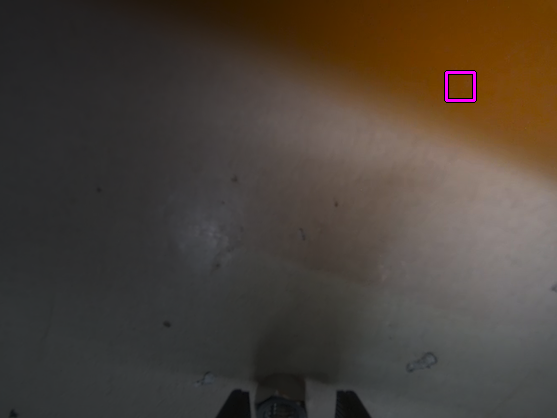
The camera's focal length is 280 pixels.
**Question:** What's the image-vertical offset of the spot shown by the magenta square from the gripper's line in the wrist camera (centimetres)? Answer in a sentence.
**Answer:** For the arm to point straight at the spot shown by the magenta square, its up/down shift in the gripper's own frame is 9 cm up.

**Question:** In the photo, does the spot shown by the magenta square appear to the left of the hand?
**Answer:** No

